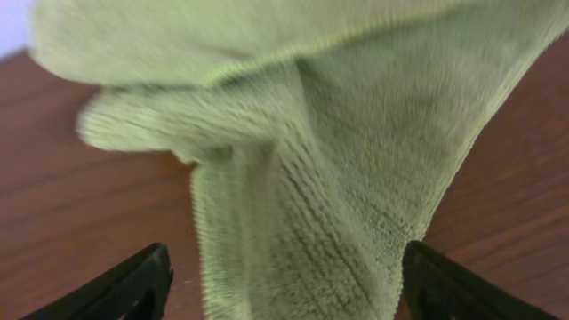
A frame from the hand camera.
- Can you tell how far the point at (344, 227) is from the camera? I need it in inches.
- 5.1 inches
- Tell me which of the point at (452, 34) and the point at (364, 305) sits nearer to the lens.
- the point at (364, 305)
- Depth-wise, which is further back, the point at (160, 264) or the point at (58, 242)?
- the point at (58, 242)
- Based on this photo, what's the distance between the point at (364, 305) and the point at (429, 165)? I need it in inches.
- 2.8 inches
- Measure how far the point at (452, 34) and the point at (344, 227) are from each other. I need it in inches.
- 4.5 inches
